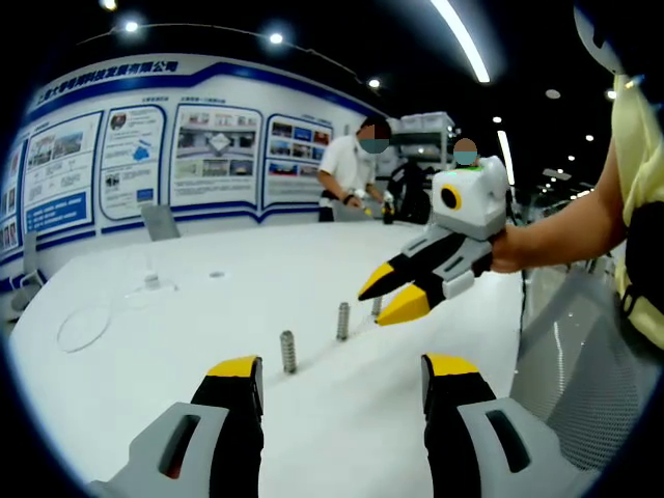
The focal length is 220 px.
- What's the z-distance of the point at (406, 120) from the camera (millimetres)? No need to be exact. Leave out the unit.
= 2320
- What's the z-distance of the point at (319, 376) from the camera (millimetres)? No need to be exact. Leave out the unit.
= 230
- What's the z-distance of the point at (210, 169) from the camera (millimetres)? No need to be exact. Leave out the unit.
= 1812
- What's the z-distance of the point at (272, 421) from the camera (millimetres)? No need to be exact. Leave out the unit.
= 160
- What's the z-distance of the point at (343, 425) from the camera (millimetres)? No need to be exact. Leave out the unit.
= 163
- What's the z-distance of the point at (182, 317) from the camera (millimetres)? No need to be exact. Leave out the unit.
= 297
